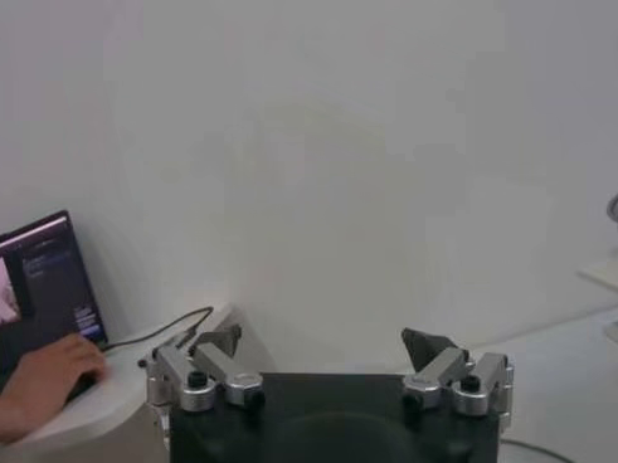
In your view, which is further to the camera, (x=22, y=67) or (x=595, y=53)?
(x=22, y=67)

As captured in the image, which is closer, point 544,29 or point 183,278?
point 544,29

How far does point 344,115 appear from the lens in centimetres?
63.7

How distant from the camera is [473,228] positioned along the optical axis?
0.634 metres

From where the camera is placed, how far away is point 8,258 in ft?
2.432

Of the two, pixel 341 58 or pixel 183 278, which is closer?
pixel 341 58

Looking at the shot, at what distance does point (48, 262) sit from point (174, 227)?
0.799ft

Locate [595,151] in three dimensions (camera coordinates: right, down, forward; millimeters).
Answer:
(413, -115, 593)

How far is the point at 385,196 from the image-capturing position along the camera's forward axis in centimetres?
64.7

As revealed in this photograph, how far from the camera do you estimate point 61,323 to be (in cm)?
72.4

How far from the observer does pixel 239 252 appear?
2.286ft

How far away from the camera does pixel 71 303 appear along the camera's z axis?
2.371ft

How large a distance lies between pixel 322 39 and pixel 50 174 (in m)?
0.525

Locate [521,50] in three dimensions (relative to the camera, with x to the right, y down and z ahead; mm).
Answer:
(303, -257, 588)

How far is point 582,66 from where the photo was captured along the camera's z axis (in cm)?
58.0

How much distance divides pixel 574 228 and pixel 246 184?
506mm

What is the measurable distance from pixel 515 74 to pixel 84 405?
0.700 meters
